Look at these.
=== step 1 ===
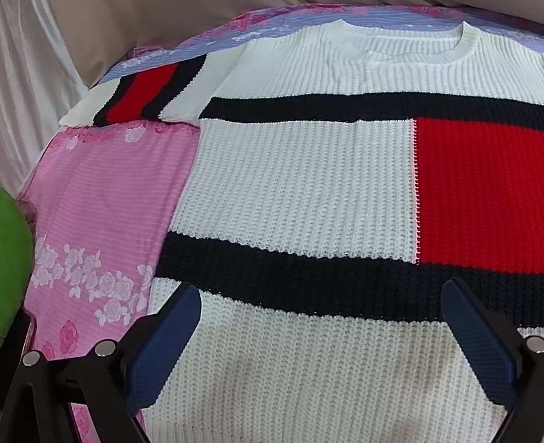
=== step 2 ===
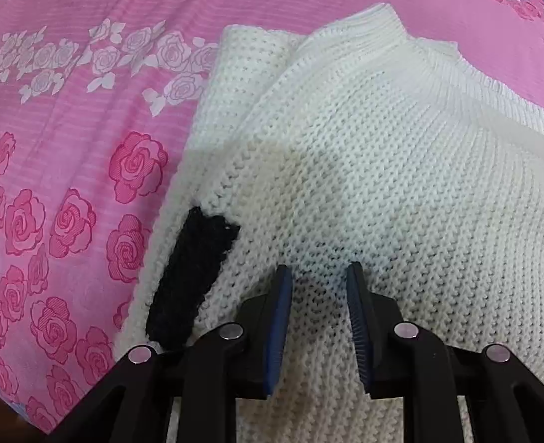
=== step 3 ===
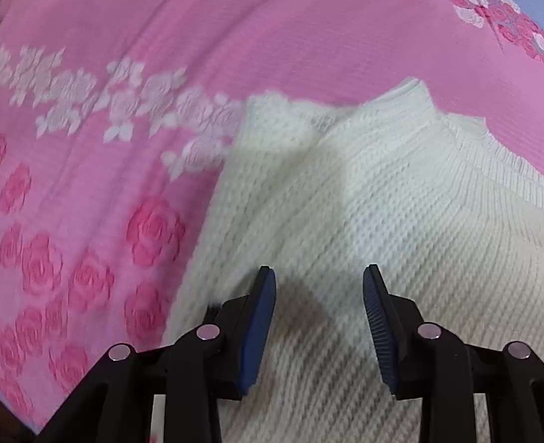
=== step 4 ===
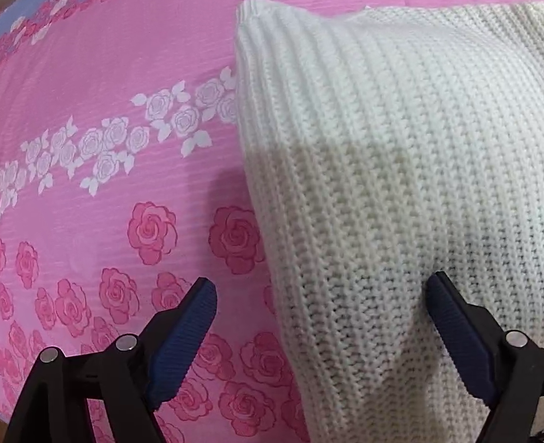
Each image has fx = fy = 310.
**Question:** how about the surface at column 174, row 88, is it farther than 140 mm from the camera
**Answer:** yes

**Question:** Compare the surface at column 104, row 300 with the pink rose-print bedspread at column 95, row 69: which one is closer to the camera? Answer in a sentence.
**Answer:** Looking at the surface at column 104, row 300 and the pink rose-print bedspread at column 95, row 69, what sits nearer the lens is the surface at column 104, row 300.

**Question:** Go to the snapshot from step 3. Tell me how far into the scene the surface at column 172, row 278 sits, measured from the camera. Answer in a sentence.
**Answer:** The camera depth at the surface at column 172, row 278 is 152 mm.

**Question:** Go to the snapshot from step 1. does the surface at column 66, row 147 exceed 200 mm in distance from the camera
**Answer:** yes

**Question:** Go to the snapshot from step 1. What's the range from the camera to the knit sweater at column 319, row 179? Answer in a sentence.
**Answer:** The z-distance from the camera to the knit sweater at column 319, row 179 is 278 mm.

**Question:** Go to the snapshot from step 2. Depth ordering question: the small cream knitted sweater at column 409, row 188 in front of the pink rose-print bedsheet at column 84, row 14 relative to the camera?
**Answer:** yes

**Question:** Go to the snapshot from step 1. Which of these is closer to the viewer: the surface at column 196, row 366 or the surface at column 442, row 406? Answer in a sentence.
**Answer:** Of the surface at column 196, row 366 and the surface at column 442, row 406, the camera is closer to the surface at column 442, row 406.

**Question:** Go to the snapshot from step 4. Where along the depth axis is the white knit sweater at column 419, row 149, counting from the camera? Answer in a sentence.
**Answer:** The white knit sweater at column 419, row 149 is at a depth of 101 mm.

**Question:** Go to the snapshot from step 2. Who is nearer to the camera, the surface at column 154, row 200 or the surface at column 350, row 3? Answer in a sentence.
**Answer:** Of the surface at column 154, row 200 and the surface at column 350, row 3, the camera is closer to the surface at column 154, row 200.

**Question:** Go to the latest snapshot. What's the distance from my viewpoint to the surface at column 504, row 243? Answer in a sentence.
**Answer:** The image puts the surface at column 504, row 243 at a depth of 95 mm.

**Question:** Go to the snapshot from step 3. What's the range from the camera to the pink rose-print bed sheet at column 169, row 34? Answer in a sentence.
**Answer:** Relative to the camera, the pink rose-print bed sheet at column 169, row 34 sits at a depth of 188 mm.

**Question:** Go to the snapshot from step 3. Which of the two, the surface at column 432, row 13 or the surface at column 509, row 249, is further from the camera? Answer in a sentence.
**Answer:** Comparing the surface at column 432, row 13 with the surface at column 509, row 249, the object at greater depth is the surface at column 432, row 13.

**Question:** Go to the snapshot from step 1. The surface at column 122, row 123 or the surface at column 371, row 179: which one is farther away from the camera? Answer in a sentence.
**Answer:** Of the surface at column 122, row 123 and the surface at column 371, row 179, the more remote from the camera is the surface at column 122, row 123.

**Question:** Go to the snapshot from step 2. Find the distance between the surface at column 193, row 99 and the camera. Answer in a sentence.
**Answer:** The surface at column 193, row 99 is at a depth of 157 mm.

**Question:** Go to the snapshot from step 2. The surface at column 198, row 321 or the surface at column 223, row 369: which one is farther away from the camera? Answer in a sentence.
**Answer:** Comparing the surface at column 223, row 369 and the surface at column 198, row 321, the more distant object is the surface at column 198, row 321.

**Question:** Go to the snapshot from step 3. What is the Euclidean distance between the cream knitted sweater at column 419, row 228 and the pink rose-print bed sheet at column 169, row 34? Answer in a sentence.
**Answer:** The distance separating the cream knitted sweater at column 419, row 228 and the pink rose-print bed sheet at column 169, row 34 is roughly 212 mm.

